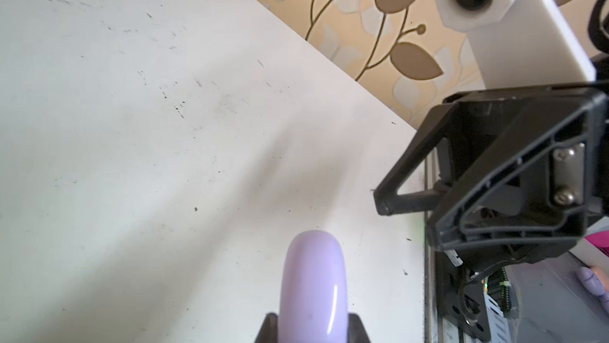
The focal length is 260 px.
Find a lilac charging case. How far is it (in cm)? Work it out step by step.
Position in the image: (311, 330)
Edges: (278, 316), (347, 318)
Apparent span = sqrt((347 - 278)^2 + (318 - 316)^2) = 69 px
Real span ≈ 1.9 cm
Depth = focal length * real span / apparent span = 260 * 1.9 / 69 = 7.2 cm
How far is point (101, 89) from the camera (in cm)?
23.7
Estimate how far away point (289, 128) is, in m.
0.340
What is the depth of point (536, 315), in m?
0.376
